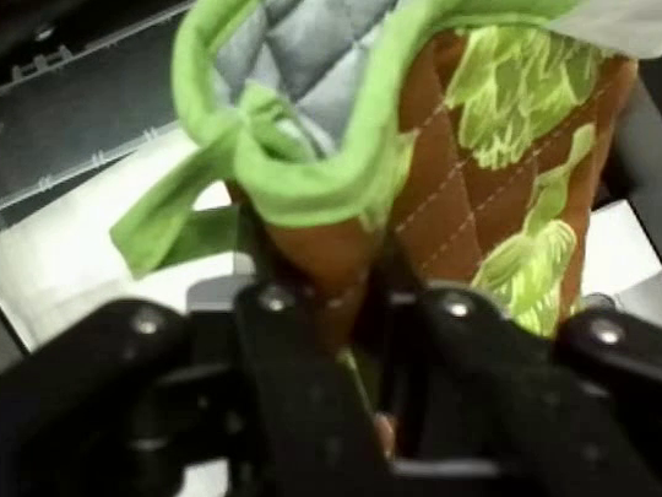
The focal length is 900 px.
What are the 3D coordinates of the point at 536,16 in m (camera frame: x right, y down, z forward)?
(0.037, -0.043, 0.172)

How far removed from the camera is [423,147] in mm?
170

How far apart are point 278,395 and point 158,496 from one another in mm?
33

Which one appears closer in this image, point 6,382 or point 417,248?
point 6,382

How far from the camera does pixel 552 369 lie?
0.113m

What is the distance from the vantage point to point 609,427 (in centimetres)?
10.4

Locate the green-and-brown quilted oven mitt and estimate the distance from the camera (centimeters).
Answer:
[476,166], 18.1 centimeters

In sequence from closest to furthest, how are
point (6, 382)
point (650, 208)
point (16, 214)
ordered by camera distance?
point (6, 382)
point (16, 214)
point (650, 208)

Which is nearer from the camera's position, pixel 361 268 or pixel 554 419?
pixel 554 419

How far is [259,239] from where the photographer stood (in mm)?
151

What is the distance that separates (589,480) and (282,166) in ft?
0.215

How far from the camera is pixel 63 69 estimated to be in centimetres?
33.5

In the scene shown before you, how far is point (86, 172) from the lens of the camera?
351 mm

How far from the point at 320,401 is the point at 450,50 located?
0.087 m

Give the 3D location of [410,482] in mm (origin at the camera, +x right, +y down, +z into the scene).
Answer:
(8, 24, 99)

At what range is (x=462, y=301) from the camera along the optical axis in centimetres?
13.6

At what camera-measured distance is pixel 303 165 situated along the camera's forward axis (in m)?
0.142

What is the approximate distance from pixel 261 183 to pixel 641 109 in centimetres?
24.9
